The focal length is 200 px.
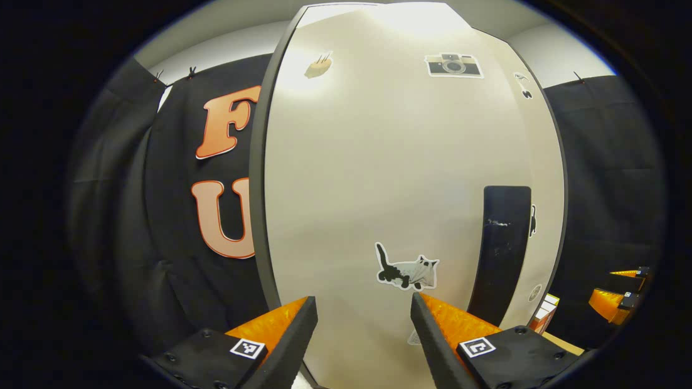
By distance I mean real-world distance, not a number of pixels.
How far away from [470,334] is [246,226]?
711 millimetres

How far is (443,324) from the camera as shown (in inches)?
3.25

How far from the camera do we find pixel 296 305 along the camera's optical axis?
0.401 feet

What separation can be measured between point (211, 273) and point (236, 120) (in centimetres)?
68.5

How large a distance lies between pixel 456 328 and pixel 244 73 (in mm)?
1001

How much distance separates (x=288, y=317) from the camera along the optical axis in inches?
4.03

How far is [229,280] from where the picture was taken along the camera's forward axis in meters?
0.638

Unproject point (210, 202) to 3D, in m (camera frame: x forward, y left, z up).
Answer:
(0.614, 0.497, -0.026)

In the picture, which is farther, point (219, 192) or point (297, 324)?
point (219, 192)

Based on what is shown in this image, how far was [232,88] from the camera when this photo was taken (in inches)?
24.47

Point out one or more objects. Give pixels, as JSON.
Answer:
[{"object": "cat sticker", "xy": [406, 268]}, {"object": "dark vertical handle", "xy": [505, 242]}]

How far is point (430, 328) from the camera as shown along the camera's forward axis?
82mm

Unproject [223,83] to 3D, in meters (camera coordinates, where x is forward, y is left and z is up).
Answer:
(0.612, 0.533, 0.547)

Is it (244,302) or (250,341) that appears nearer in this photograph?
(250,341)

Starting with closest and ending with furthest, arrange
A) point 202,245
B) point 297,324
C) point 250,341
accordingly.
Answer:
point 250,341
point 297,324
point 202,245

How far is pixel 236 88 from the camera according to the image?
625mm

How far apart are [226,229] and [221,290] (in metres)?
0.324

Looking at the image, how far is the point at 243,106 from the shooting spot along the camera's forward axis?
0.624 m
